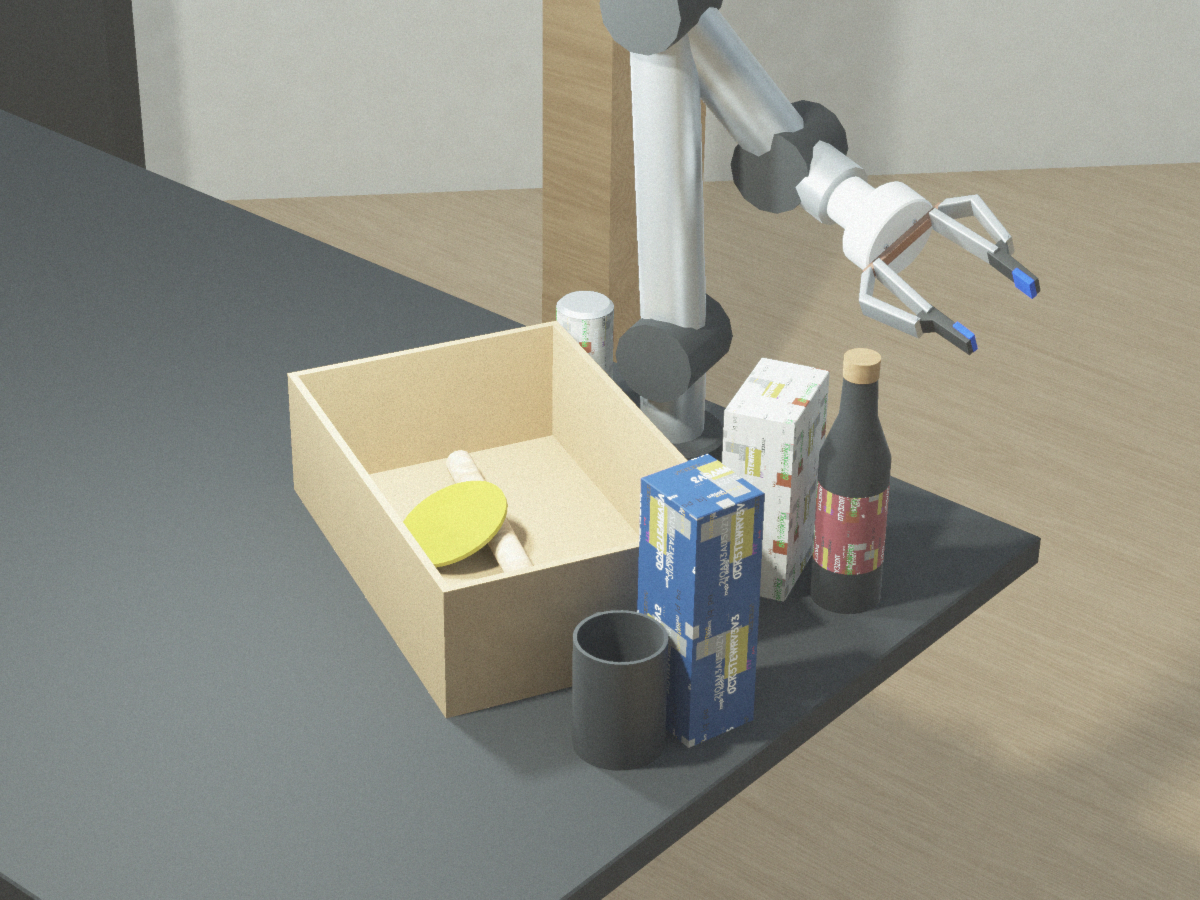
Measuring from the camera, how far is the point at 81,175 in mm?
2907

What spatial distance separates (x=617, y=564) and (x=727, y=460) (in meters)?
0.160

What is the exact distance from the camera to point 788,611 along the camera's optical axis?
2160 millimetres

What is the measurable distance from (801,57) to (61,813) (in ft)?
10.306

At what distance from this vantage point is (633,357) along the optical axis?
2.289m

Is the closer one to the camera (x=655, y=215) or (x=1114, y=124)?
(x=655, y=215)

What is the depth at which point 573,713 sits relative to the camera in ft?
6.480

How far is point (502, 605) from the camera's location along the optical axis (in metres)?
1.993

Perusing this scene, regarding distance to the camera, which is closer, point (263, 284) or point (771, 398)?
point (771, 398)

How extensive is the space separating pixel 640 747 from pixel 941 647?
165.4 centimetres

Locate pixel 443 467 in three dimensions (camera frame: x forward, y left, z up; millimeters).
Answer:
(2352, 144, -16)

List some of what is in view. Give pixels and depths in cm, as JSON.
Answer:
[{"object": "coaster", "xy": [457, 520], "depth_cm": 222.2}, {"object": "box", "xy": [780, 461], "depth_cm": 210.5}]

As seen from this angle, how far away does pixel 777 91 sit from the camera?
2.222 metres

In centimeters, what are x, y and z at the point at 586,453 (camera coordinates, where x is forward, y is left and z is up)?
(233.3, 1.2, -0.3)

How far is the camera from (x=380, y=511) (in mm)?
2077

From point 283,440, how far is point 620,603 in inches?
19.34

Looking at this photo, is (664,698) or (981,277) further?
(981,277)

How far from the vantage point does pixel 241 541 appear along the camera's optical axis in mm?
2244
